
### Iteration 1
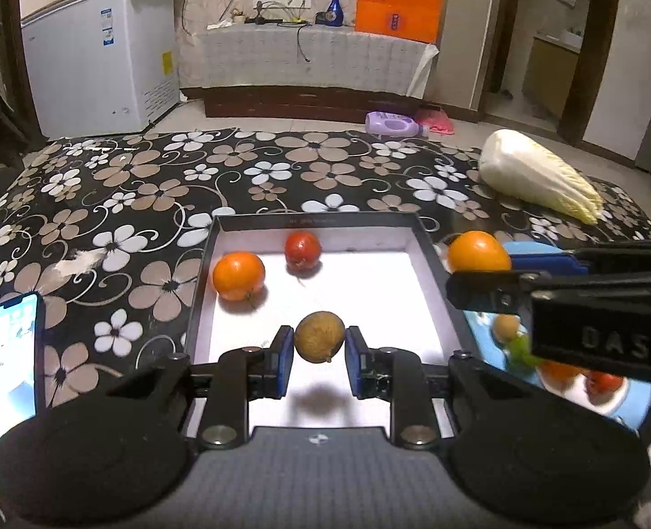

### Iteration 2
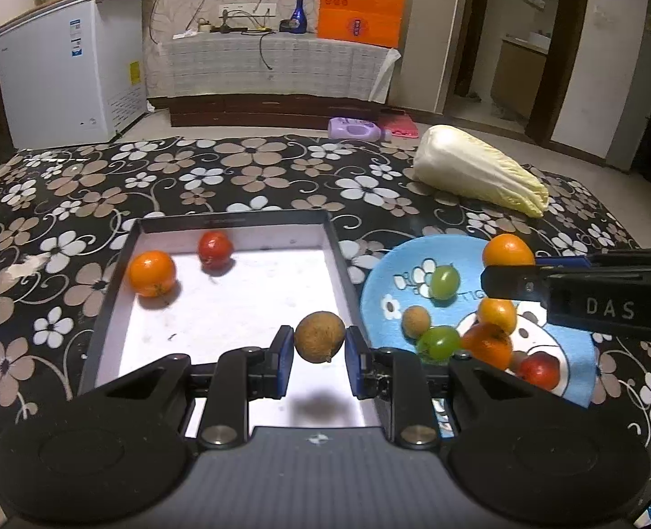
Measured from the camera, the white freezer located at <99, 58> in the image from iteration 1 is 116.5 cm away.
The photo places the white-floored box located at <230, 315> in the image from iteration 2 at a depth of 25.2 cm.
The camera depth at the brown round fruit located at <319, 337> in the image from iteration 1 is 14.7 cm.
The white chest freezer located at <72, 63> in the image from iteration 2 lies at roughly 108.9 cm from the camera.
